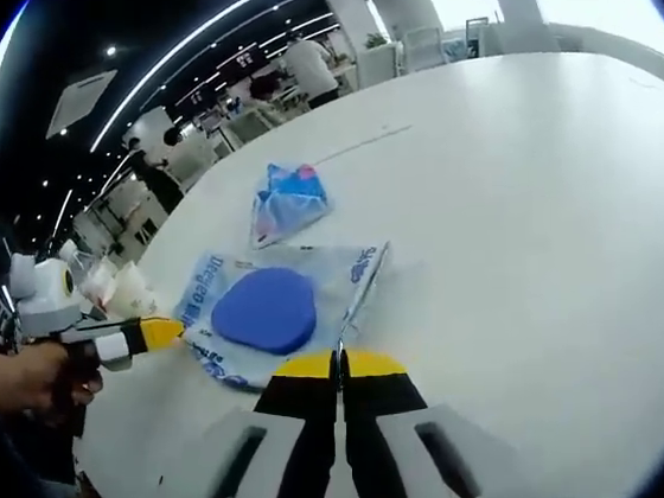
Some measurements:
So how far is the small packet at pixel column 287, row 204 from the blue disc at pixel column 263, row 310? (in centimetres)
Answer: 11.7
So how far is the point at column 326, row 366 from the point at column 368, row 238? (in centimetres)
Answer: 13.7
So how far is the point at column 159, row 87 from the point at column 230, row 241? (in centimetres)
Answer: 591.4
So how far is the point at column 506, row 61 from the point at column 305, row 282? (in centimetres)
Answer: 95.9
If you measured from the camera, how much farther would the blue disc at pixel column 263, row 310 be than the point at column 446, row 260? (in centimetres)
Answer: 2.4
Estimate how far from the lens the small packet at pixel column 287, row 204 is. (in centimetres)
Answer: 25.6
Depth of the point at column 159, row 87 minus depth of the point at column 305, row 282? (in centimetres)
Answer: 337.3
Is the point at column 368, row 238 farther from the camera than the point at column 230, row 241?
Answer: nope
